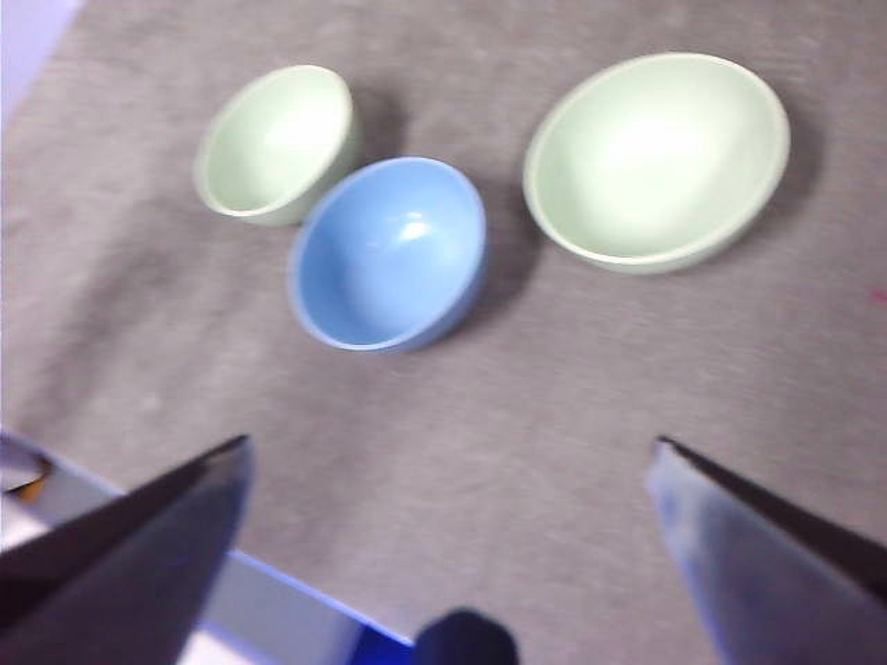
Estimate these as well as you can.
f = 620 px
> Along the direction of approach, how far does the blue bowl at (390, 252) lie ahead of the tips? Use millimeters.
338
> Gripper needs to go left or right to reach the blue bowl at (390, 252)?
left
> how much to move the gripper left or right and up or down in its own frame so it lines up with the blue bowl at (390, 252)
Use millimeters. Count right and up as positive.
(-47, -42)
